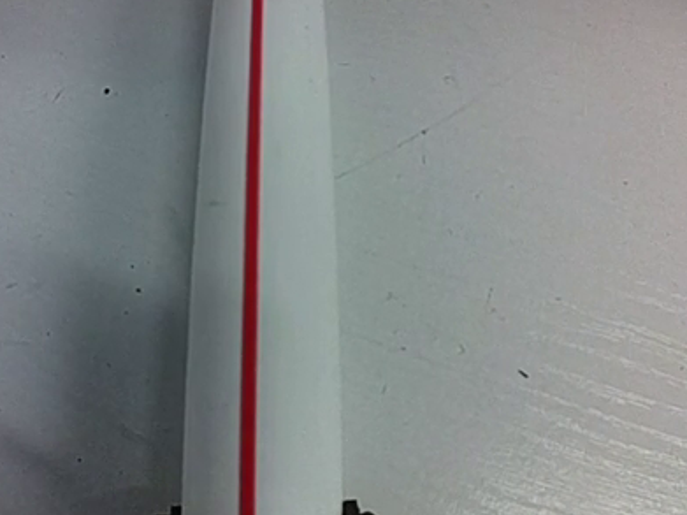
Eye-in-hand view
Distance to pixel (153, 176) exceeds distance to pixel (18, 436) by how much, in millimetres? Roughly is fine.
Answer:
Roughly 23 millimetres.
distance camera pixel (413, 452)
I need it in millimetres. Roughly is fine.
Answer:
About 107 millimetres from the camera.
Looking at this photo, what's the depth of pixel (668, 188), in millimetres? Roughly is fine.
Answer:
Somewhere near 126 millimetres.
For the log: distance between pixel (540, 130) and pixel (413, 452), in millimetres? Roughly is fine.
Answer:
The distance is about 77 millimetres.
